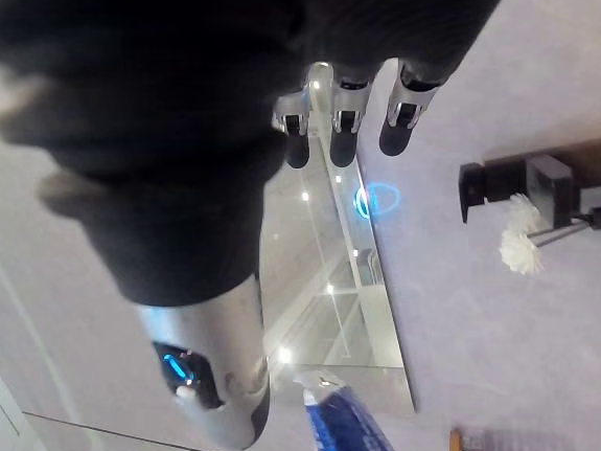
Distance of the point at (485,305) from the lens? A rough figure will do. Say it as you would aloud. Forty-three centimetres
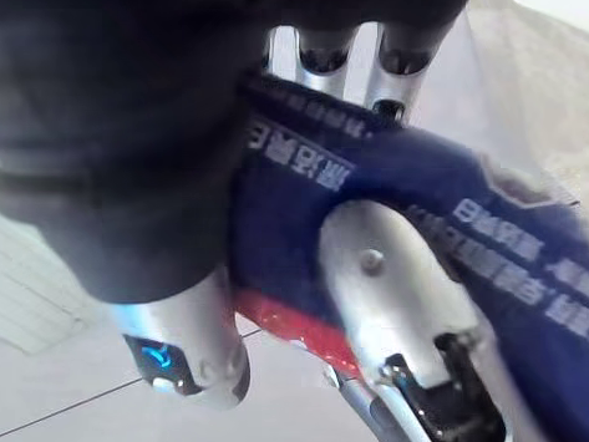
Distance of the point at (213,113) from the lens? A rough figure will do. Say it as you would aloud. Six centimetres
